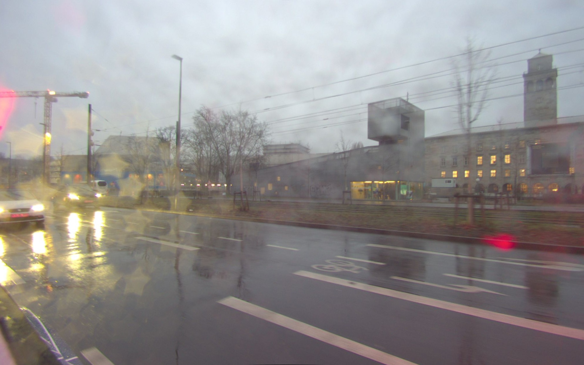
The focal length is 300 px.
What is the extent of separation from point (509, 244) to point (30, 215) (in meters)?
16.2

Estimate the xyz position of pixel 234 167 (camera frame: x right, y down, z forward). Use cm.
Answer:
(-1395, -354, 7944)

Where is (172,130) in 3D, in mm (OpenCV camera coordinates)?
(-27521, -11809, 72395)

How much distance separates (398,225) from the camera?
9.81 m

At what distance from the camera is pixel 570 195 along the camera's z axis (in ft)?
123

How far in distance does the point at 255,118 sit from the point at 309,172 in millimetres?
35403

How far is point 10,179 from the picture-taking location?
4960 centimetres

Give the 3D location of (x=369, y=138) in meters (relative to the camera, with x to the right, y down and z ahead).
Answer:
(11.61, -5.93, 43.15)

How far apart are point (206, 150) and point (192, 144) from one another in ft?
27.5

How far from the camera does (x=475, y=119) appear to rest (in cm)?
919

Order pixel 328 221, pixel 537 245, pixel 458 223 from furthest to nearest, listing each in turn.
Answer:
pixel 328 221 → pixel 458 223 → pixel 537 245

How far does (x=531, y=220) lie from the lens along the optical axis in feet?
37.0

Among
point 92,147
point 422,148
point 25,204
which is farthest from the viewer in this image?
point 422,148

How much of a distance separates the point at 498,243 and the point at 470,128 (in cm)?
364

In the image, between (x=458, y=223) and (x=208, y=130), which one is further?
(x=208, y=130)

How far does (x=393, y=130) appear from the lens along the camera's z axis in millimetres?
40843

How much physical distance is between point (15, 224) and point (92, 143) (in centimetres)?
2252

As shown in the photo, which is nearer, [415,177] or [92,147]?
[92,147]

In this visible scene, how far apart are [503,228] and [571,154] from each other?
45.5 metres

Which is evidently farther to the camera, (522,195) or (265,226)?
(522,195)

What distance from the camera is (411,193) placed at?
32.7m

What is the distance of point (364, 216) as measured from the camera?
13.4 meters

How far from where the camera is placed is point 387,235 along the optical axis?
8.81 meters
